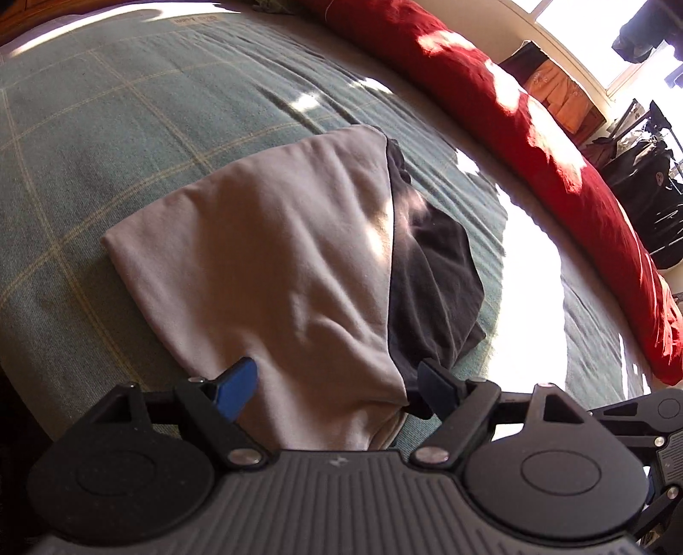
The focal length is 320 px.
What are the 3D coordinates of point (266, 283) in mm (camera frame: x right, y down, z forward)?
(-43, -3, 189)

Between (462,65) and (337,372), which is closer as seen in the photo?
(337,372)

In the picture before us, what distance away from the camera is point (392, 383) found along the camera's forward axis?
6.93 inches

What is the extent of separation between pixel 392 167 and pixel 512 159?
0.48 meters

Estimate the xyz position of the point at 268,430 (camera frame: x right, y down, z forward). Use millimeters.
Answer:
(-38, 76, 157)

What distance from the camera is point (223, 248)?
0.19 m

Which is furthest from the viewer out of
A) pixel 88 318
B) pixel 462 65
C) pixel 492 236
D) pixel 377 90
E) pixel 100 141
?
pixel 462 65

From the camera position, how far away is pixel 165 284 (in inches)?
6.68

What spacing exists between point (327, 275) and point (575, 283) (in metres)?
0.58

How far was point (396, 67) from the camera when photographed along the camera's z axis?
602 millimetres

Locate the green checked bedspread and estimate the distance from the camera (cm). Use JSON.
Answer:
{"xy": [127, 127], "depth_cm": 22.3}

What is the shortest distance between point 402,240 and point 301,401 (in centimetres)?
14.7

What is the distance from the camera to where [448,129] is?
1.845 ft

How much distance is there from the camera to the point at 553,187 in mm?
571

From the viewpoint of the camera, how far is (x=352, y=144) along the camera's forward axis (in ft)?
0.89

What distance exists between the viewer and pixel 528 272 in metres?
0.43

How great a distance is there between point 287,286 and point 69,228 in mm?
172

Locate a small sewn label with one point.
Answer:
(192, 20)

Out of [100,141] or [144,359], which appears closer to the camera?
[144,359]
